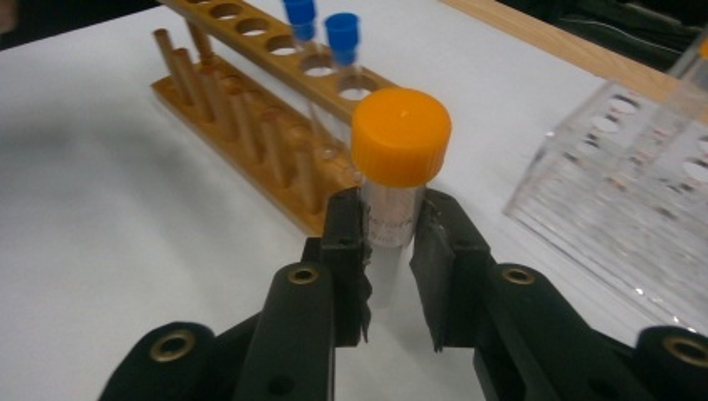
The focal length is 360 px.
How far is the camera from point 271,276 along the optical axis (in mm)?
219

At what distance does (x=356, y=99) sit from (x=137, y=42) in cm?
31.8

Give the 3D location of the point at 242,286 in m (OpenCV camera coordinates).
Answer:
(-0.065, 0.051, 0.214)

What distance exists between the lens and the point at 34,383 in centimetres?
18.1

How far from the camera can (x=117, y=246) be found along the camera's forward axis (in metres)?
0.23

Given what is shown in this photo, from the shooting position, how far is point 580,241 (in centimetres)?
22.6

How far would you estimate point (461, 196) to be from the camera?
258 millimetres

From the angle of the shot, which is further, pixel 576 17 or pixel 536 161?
pixel 576 17

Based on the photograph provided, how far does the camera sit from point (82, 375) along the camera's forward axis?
0.603ft

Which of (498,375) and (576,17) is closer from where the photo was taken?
(498,375)

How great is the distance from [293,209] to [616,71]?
390 mm

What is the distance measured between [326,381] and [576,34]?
1.93m

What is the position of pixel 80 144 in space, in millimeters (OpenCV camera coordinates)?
(-216, -44, 285)

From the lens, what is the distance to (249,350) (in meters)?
0.05

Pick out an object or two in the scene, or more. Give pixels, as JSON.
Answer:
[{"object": "wooden rack", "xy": [251, 107]}, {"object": "clear plastic rack", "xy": [633, 208]}, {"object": "clear tube", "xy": [393, 201]}]

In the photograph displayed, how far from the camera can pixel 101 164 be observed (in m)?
0.27

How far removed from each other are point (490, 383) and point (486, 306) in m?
0.01

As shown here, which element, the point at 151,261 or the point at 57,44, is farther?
the point at 57,44
